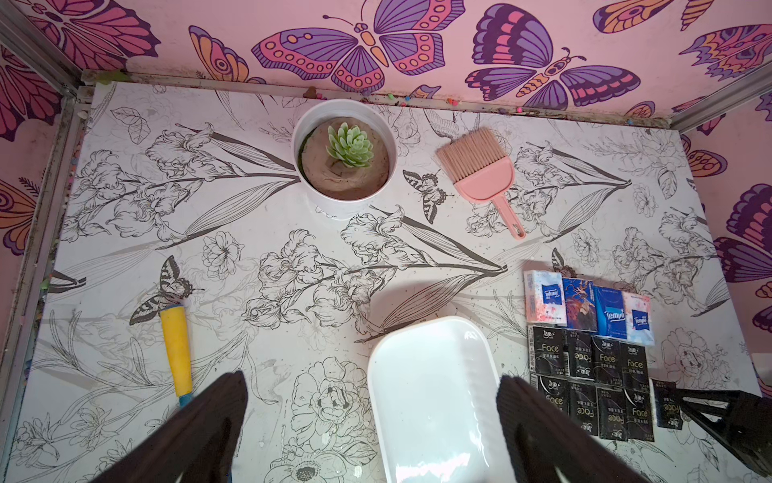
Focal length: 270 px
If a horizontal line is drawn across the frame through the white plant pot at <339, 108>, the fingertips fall below it.
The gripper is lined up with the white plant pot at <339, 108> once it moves 4.7 cm to the left and 6.9 cm up.
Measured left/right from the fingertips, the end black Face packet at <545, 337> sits 25.5 cm to the right.
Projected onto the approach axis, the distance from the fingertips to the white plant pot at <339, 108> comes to 31.3 cm.
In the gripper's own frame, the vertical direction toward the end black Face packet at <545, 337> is down.
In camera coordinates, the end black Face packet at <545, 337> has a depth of 40.7 cm.
